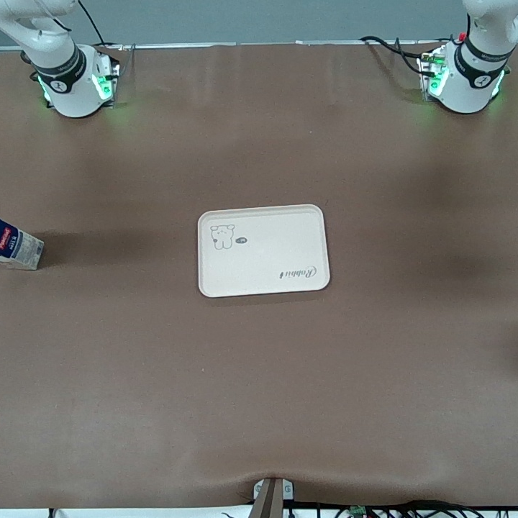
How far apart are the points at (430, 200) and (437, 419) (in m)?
0.516
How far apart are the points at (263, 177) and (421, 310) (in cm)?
50.3
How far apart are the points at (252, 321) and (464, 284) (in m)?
0.496
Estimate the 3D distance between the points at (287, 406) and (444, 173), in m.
0.697
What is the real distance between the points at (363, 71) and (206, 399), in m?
0.961
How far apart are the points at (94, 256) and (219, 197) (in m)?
0.336
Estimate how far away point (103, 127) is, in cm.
127.1
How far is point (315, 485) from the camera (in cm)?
94.1
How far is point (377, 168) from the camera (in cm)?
121.3
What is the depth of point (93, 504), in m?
0.947
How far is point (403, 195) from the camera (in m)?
1.183
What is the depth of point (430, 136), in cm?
123.9
